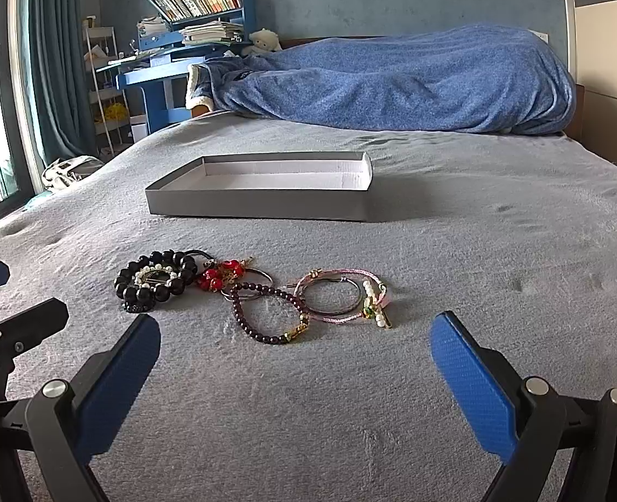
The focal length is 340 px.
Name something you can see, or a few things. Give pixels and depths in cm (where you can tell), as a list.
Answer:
- black bead bracelet (154,280)
- dark purple bead bracelet (270,311)
- empty grey tray (261,205): 39.4 cm
- pink cord bracelet (343,296)

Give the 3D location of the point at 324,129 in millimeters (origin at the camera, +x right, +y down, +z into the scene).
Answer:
(50, -368, 975)

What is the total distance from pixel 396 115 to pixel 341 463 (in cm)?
103.0

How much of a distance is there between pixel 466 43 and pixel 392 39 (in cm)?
33.5

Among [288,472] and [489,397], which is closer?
[489,397]

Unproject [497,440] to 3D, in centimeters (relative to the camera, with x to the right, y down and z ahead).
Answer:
(4.6, 4.7, 6.3)

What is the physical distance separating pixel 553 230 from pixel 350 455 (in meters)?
0.360

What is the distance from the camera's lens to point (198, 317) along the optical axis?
0.250m

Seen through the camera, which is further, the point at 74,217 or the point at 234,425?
the point at 74,217

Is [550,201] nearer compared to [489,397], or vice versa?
[489,397]

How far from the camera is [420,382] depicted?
184 millimetres

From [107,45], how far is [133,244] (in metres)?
2.347

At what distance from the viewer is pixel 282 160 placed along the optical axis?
21.83 inches

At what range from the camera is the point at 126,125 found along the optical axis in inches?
80.07

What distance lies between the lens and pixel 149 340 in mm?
100

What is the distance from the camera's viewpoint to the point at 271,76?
111.7cm

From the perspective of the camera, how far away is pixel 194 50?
136.1 centimetres

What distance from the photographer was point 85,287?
28.2 centimetres
